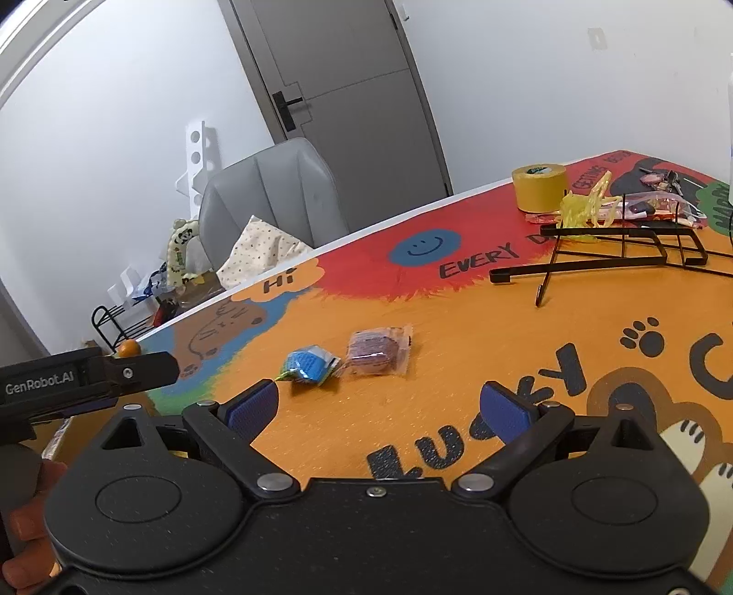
far object the spot at pixel [407, 72] vs the spot at pixel [175, 334] ... spot at pixel [407, 72]
distance from camera to the spot at pixel [470, 180] (m) ... 1.67
range the spot at pixel [166, 54] to the spot at pixel [461, 390] (m) ... 2.15
distance from the spot at pixel [407, 72] to the spot at pixel [175, 334] (m) ... 1.83
nearer of the spot at pixel [166, 54] and the spot at pixel [283, 189] ... spot at pixel [283, 189]
